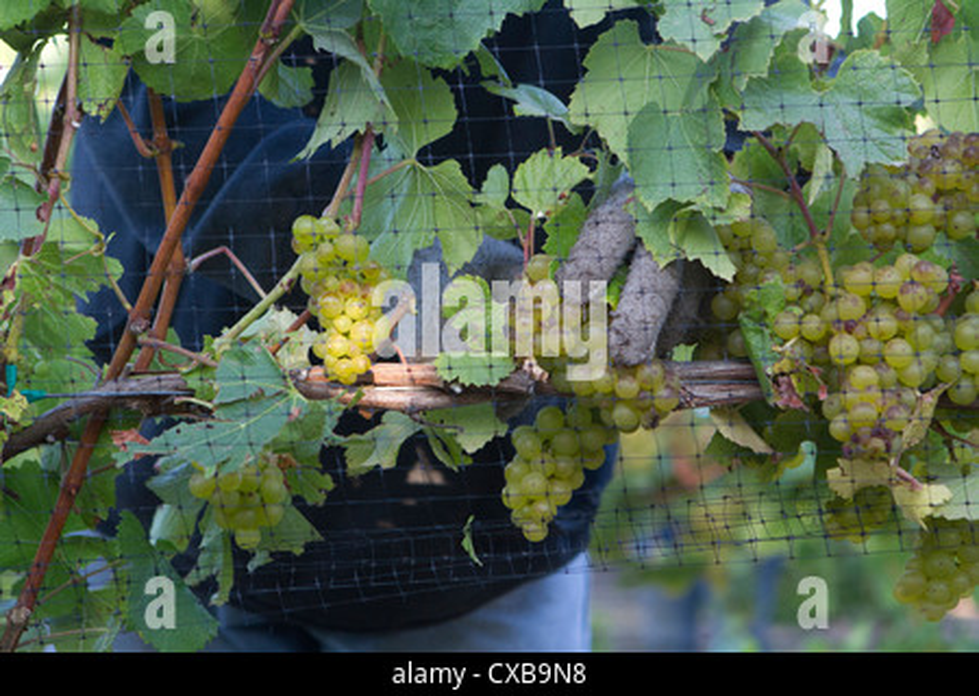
How far from the camera would you say the grape leaf at (227, 433) is?
1. 1.763 m
2. 0.865 m
=> 2. 0.865 m
Give me the range from the camera to the green grape cluster at (880, 349).
1. 0.447 m
2. 1.720 m
3. 0.877 m
4. 0.228 m
=> 3. 0.877 m
Guess how far the grape stem at (233, 259) is from the lens.
1. 0.936 m
2. 1.390 m
3. 2.065 m
4. 0.630 m
=> 1. 0.936 m
Estimate the camera's range to the large green leaf at (838, 105).
1. 1.501 m
2. 0.878 m
=> 2. 0.878 m
